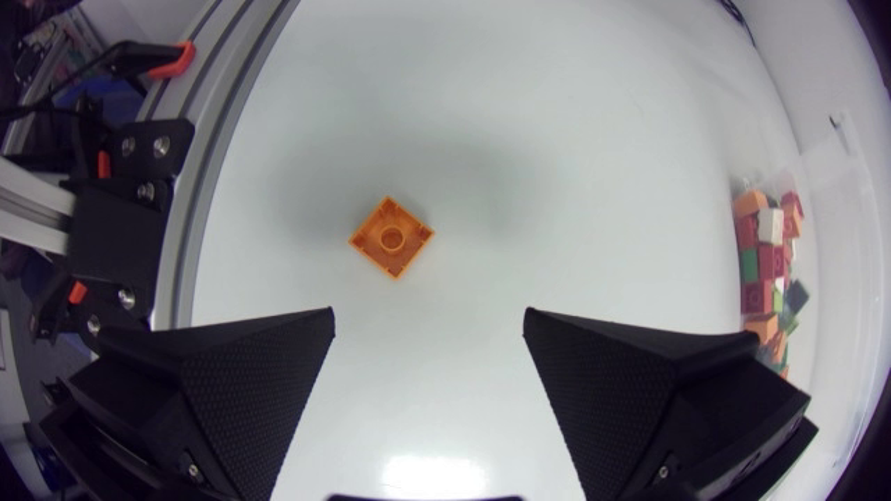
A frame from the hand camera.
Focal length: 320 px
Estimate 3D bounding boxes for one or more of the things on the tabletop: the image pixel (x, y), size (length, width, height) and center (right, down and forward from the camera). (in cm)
- orange toy brick: [390, 237], [3.2, 3.1, 2.2], [-2.9, -0.6, 16.7] cm

